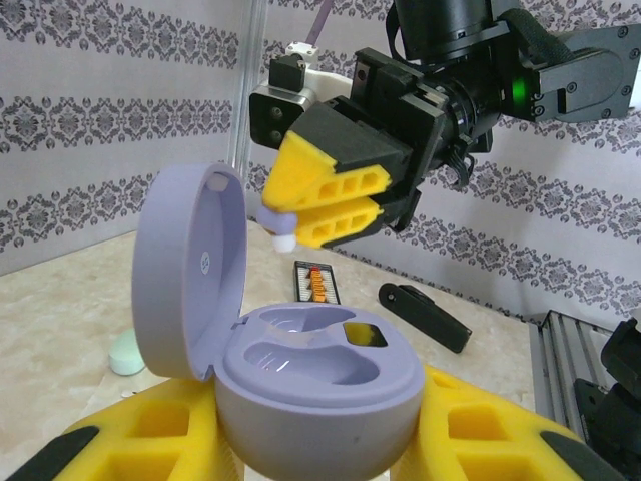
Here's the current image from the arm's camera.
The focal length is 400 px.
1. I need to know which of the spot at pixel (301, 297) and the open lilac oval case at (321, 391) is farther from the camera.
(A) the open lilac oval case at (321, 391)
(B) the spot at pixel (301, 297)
(B)
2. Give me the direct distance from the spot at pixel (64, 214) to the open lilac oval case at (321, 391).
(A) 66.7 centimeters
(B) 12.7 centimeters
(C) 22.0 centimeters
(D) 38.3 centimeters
(A)
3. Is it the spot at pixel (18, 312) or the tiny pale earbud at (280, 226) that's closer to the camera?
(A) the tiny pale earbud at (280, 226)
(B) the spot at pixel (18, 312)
(A)
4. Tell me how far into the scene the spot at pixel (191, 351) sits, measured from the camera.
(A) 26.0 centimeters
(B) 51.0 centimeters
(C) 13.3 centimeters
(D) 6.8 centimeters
(D)
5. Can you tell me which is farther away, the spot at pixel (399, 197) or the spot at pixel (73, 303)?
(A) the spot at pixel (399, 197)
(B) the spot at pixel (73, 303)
(B)
